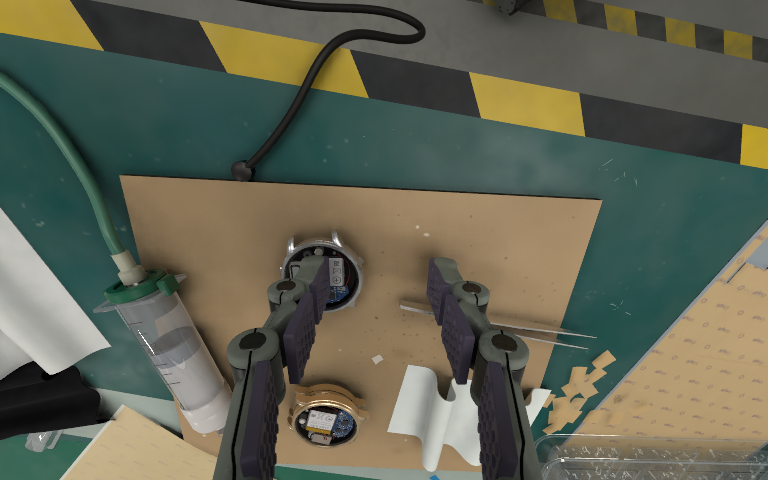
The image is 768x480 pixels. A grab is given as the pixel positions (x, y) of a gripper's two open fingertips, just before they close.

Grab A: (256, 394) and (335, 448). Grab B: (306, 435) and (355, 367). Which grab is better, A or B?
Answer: B

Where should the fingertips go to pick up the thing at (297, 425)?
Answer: [[276, 396], [383, 410]]

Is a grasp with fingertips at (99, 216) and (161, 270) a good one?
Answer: No

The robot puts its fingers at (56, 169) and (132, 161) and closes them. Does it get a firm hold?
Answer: No

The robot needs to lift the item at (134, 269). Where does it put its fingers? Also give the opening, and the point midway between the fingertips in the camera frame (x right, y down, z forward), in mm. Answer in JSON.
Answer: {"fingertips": [[100, 242], [156, 236]], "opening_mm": 29, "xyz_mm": [-131, 0, 148]}

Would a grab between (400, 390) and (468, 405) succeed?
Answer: Yes

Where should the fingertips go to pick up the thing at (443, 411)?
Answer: [[409, 408], [455, 410]]

